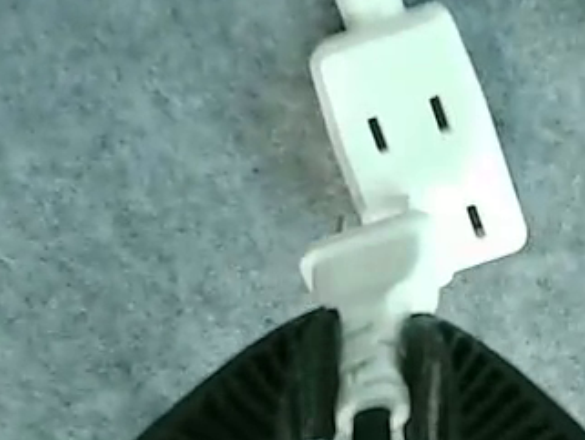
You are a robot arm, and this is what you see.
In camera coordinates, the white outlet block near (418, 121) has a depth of 147 millimetres.
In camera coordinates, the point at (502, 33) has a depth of 155 millimetres.
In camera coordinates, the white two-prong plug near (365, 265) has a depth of 132 millimetres.
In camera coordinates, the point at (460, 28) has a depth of 155 millimetres.
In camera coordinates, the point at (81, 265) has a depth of 181 millimetres.
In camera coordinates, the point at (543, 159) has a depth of 163 millimetres.
